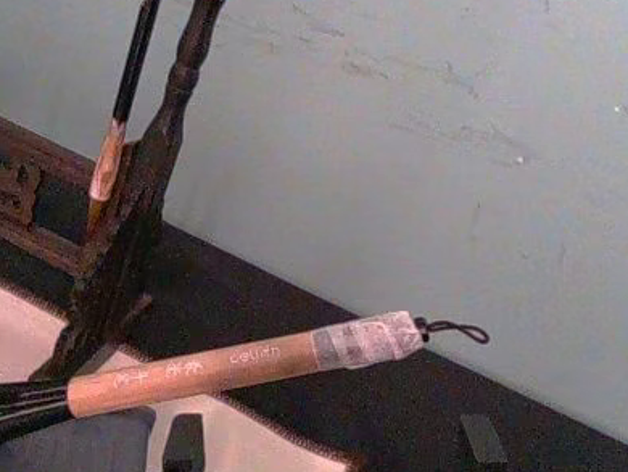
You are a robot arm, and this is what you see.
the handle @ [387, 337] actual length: 0.115m
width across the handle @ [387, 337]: 0.013m
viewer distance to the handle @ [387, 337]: 0.195m
